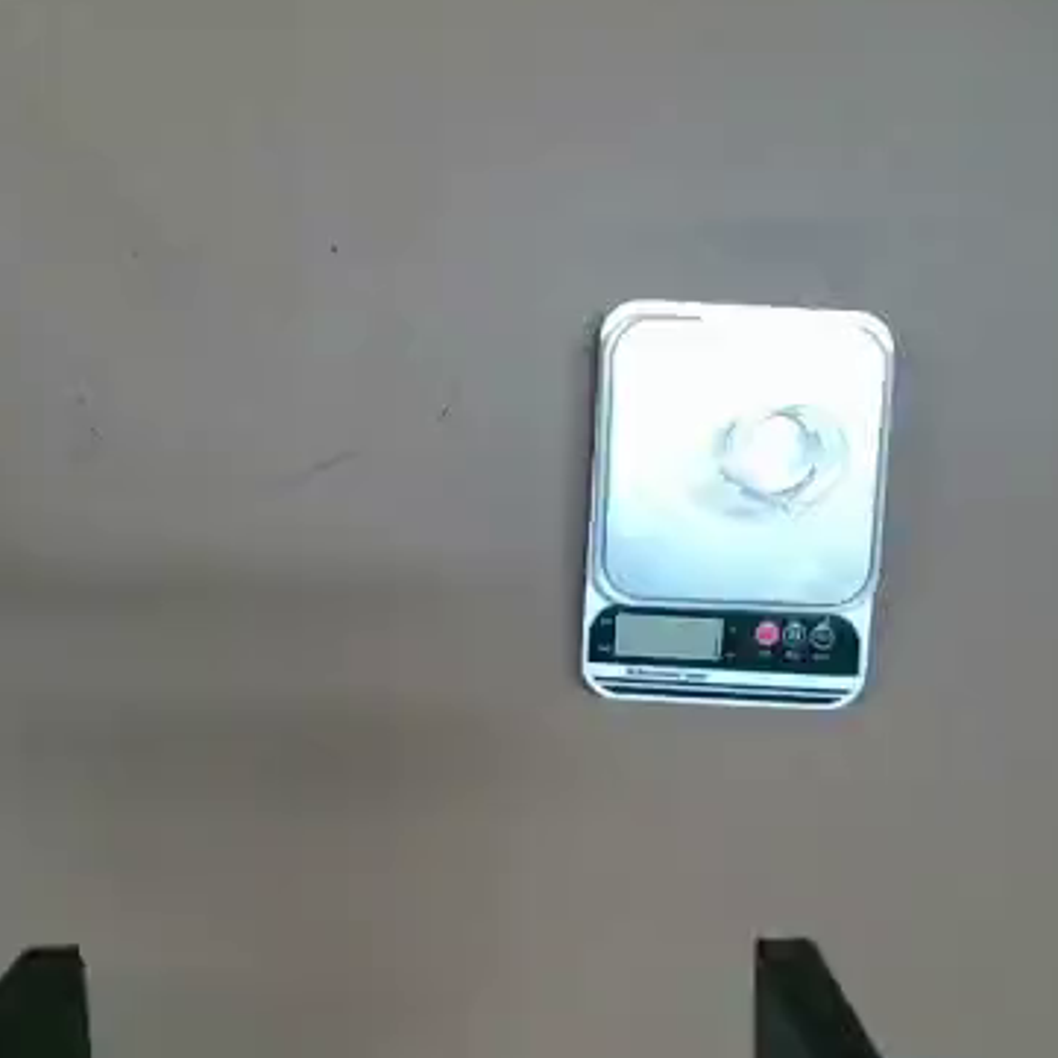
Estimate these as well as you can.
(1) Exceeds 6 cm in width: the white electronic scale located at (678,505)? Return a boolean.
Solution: true
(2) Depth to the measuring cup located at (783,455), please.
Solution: Roughly 22.2 in.
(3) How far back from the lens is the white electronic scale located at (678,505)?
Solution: Approximately 22.4 in.
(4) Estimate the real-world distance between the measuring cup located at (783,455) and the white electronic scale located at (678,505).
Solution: About 2.3 in.
